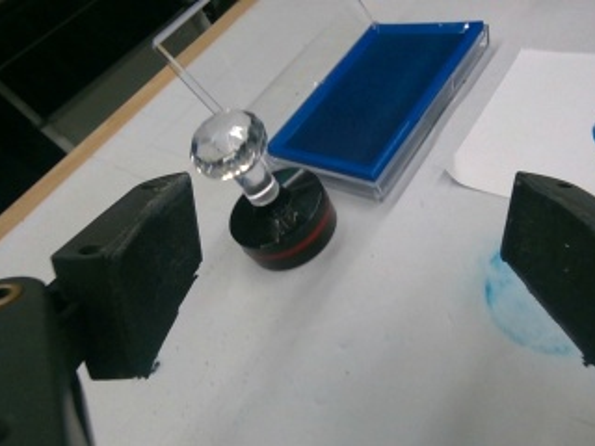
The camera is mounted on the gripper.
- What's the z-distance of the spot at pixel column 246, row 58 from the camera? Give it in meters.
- Maybe 0.386 meters.
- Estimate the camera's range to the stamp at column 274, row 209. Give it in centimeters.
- Around 19.6 centimeters.
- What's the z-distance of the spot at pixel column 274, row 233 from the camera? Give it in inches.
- Approximately 7.6 inches.
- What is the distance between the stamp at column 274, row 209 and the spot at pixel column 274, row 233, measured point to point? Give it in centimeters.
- My estimate is 1.2 centimeters.
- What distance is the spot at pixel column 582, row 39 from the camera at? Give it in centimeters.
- Around 21.5 centimeters.
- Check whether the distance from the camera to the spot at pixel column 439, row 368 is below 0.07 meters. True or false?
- False
